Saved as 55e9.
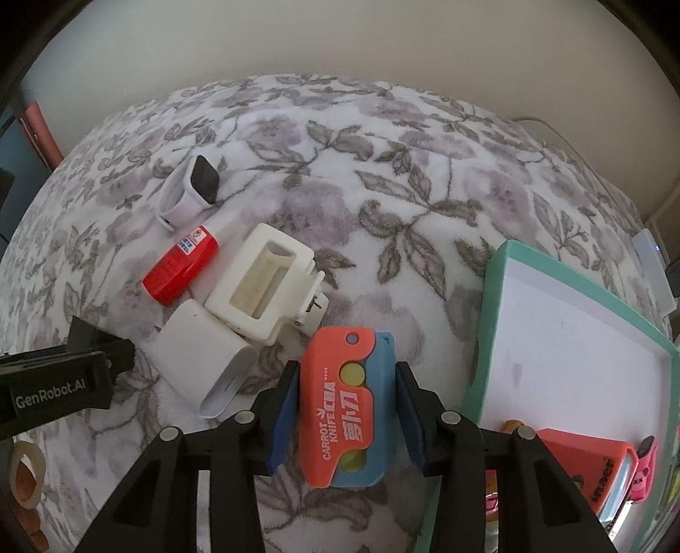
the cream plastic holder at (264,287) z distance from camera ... 11.8 cm.
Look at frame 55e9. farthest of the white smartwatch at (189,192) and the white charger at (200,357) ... The white smartwatch.
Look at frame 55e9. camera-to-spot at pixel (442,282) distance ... 14.4 cm.
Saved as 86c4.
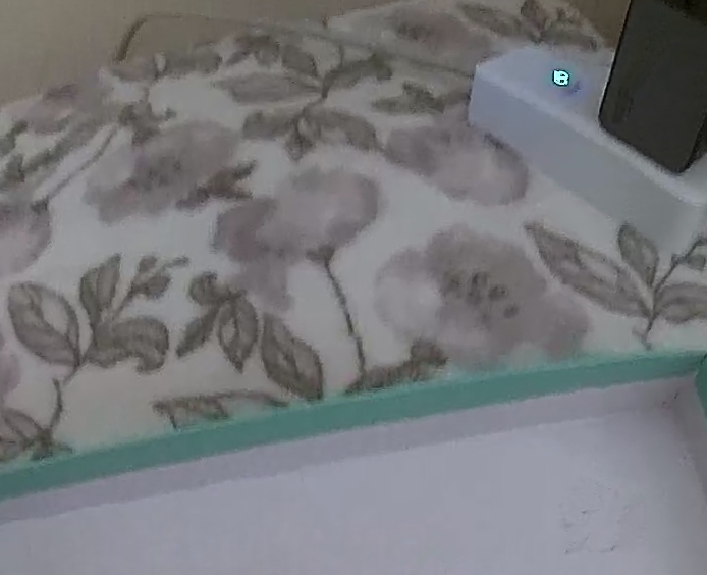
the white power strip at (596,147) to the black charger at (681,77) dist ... 5.1 cm.
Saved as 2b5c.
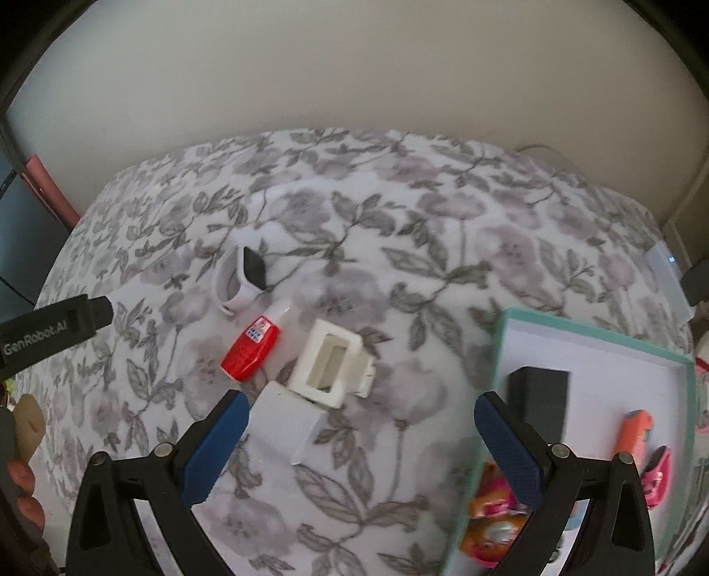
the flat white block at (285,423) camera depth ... 15.7 cm.
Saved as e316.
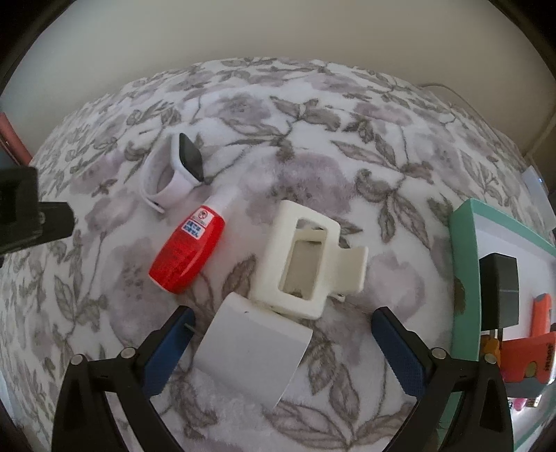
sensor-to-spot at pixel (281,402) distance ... 9.3 cm.
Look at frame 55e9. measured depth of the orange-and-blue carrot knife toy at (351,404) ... 9.7 cm.
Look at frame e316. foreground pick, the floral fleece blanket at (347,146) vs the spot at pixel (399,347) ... The spot at pixel (399,347).
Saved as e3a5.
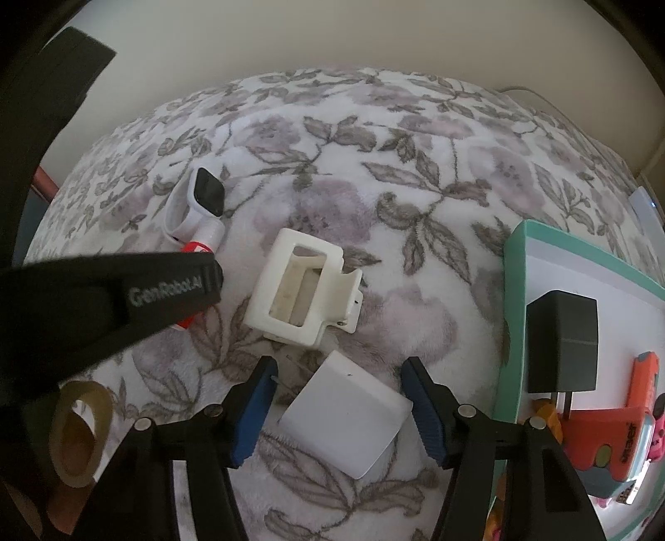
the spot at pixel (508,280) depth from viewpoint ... 12.3 cm.
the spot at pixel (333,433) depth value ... 9.7 cm.
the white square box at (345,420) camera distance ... 9.8 cm.
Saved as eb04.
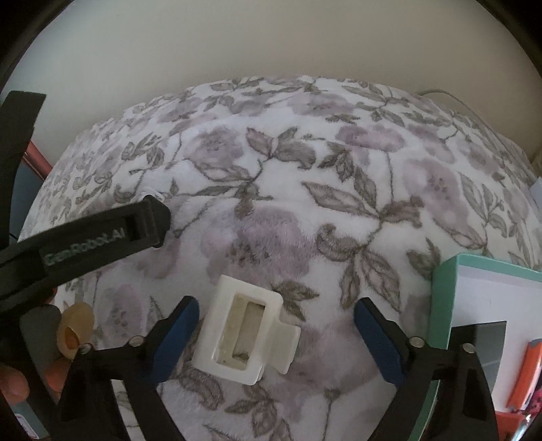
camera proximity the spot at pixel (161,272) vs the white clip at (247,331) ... The white clip at (247,331).
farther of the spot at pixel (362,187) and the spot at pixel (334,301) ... The spot at pixel (362,187).
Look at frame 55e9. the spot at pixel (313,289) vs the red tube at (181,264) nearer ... The spot at pixel (313,289).
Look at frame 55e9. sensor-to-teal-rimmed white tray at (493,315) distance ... 10.9 cm.
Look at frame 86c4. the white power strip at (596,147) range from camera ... 23.8 cm.
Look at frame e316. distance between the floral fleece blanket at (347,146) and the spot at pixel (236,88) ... 15.7 cm.
